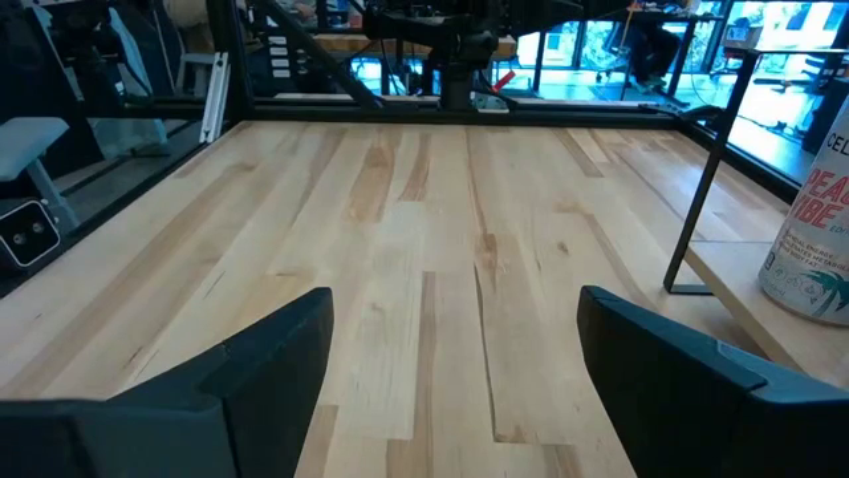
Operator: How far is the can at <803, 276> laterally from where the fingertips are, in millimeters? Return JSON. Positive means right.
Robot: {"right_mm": 211}
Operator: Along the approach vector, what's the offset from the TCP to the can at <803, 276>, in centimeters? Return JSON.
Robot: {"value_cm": 12.9}
